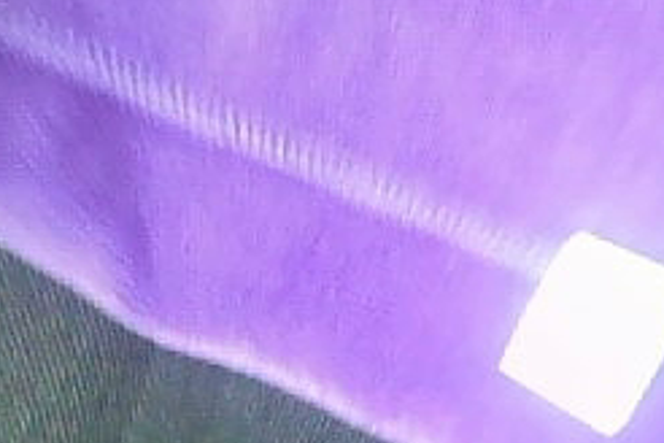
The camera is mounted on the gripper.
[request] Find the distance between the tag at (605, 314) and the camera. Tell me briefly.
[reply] The tag at (605, 314) is at a depth of 0.249 meters.
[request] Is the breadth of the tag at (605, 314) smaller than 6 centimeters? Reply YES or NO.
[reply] YES.
